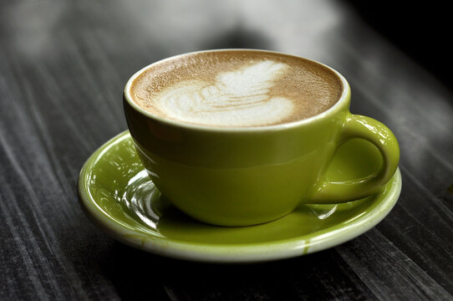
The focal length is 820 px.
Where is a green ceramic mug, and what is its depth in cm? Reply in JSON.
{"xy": [254, 160], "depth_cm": 37.1}
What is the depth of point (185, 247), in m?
0.357
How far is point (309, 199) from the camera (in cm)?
41.0
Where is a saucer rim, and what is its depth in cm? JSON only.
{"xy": [231, 250], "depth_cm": 35.3}
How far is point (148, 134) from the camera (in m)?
0.383
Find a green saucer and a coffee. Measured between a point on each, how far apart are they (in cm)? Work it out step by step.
Green saucer: pixel (204, 242), depth ≈ 38.9 cm
Coffee: pixel (236, 89), depth ≈ 41.4 cm
Offset in the image plane ≈ 7.6 cm
Depth offset = 41.4 - 38.9 = 2.5 cm
Straight-line distance = √(offset in the image plane² + depth offset²) = √(7.6² + 2.5²) = 8.0 cm
